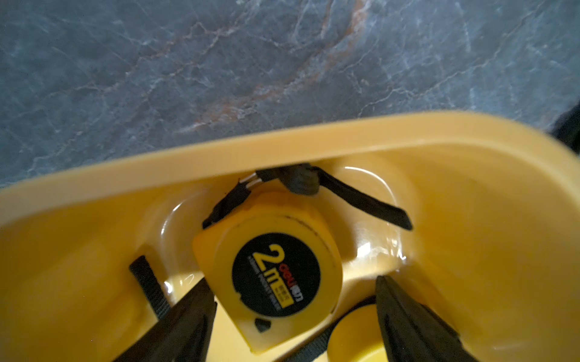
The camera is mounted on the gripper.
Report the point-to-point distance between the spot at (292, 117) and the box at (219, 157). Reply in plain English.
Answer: I get 0.067 meters.
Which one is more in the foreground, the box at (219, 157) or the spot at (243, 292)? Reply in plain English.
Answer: The box at (219, 157) sits closer.
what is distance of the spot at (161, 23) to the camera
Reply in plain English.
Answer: Depth: 0.087 meters.
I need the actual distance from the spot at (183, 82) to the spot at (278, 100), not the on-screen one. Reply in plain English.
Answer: 0.044 meters
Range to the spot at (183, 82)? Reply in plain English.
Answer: Roughly 0.092 meters from the viewpoint.
